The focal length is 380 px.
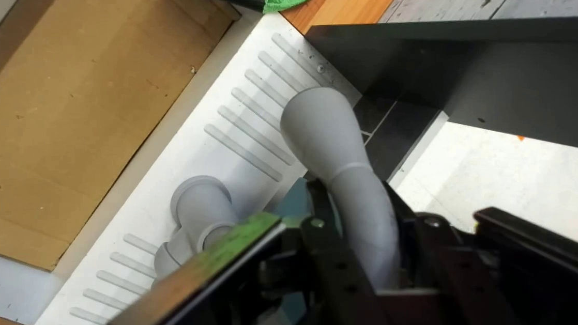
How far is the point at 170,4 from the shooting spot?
1.192ft

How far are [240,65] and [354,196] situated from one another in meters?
0.20

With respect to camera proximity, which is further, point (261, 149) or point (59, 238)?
point (59, 238)

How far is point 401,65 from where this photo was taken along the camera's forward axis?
0.23 meters

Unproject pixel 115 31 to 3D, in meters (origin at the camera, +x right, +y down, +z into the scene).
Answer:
(-0.161, -0.122, 0.353)

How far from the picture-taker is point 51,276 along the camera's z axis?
38.9cm

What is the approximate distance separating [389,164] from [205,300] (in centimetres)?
18.4

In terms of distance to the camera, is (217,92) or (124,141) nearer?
(217,92)

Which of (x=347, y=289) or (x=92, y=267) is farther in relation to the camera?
(x=92, y=267)

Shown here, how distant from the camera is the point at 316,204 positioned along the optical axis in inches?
5.58

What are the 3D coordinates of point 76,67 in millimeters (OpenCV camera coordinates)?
(-195, -88, 351)

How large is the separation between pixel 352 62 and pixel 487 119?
0.339ft

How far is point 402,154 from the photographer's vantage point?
24.6 cm

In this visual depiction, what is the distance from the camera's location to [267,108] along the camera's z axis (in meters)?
0.32

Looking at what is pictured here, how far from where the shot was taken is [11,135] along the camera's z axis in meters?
0.35

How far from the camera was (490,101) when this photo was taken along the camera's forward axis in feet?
0.64

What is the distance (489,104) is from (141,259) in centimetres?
29.1

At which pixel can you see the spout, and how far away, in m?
(323, 137), 0.166 m
